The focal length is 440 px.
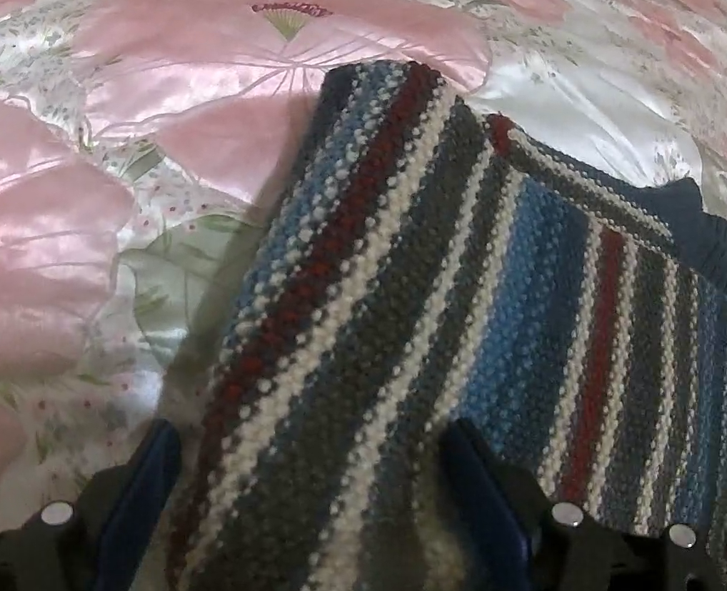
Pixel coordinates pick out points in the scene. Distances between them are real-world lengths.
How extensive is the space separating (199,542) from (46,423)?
0.060 m

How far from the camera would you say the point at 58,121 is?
0.139 m

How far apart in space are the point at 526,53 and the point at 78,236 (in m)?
0.243

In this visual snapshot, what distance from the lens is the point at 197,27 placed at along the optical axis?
17.2 cm

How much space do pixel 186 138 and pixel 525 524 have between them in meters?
0.160

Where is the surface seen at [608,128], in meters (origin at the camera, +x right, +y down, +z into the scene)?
(0.140, -0.094, 0.206)

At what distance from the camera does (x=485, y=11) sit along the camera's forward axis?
23.2 centimetres

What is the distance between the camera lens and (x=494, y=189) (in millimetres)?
158

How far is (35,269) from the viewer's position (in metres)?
0.113

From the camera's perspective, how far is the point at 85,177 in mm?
132

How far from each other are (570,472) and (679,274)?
0.399 feet

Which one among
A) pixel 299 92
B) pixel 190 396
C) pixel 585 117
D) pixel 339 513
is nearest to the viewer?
pixel 339 513

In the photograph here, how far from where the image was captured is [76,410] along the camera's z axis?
101mm

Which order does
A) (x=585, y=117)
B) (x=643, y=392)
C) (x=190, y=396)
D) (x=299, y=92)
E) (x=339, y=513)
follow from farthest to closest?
1. (x=585, y=117)
2. (x=299, y=92)
3. (x=643, y=392)
4. (x=190, y=396)
5. (x=339, y=513)

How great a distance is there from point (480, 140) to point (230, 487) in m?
0.150

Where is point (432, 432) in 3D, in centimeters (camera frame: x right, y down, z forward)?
(1.9, 3.6, 11.0)

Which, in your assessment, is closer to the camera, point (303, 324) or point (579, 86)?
point (303, 324)

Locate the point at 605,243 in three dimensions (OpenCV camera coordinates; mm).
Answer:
(104, -23, 165)

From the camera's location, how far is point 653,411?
0.445 feet

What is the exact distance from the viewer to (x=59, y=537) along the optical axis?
5.5 centimetres

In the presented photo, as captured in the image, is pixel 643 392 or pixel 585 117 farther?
pixel 585 117

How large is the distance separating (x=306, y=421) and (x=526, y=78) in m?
0.207

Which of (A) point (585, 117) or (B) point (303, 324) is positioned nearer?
(B) point (303, 324)
